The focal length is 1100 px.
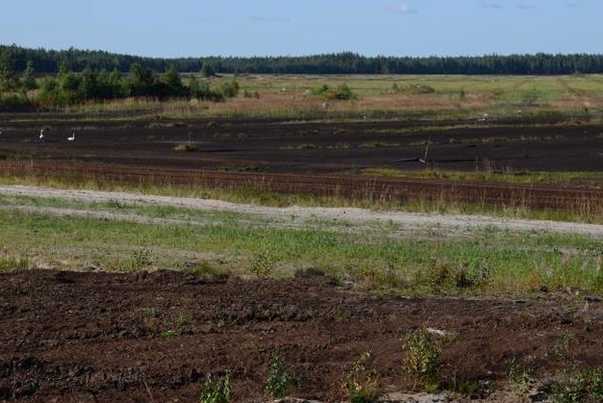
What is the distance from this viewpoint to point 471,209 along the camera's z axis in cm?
2997

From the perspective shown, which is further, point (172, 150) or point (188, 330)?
point (172, 150)

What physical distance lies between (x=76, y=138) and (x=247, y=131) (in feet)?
45.5

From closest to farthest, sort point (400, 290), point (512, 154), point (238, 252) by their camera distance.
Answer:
point (400, 290)
point (238, 252)
point (512, 154)

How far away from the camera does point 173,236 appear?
22.1 metres

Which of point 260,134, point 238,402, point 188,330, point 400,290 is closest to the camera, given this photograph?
point 238,402

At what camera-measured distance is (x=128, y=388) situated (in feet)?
31.3

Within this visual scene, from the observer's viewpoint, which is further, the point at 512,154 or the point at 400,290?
the point at 512,154

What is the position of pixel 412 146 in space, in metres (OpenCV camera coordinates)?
(6.22, -3.08, 62.60)

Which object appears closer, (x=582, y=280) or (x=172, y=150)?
(x=582, y=280)

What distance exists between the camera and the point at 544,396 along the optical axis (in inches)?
357

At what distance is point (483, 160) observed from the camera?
2084 inches

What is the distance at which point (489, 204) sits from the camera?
32.0 meters

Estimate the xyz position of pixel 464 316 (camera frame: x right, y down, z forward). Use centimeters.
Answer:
(189, 134, 1290)

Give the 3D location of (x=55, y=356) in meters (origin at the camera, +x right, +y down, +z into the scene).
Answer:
(-2.37, 1.49, 10.51)

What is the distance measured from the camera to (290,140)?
226 feet

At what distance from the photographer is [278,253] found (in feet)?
63.2

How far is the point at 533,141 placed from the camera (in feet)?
218

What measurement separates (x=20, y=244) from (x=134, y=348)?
985cm

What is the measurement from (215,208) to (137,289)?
50.7 feet

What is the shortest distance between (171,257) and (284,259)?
2.02 m

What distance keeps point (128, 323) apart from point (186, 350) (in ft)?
5.12

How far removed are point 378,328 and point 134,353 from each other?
2.74 m
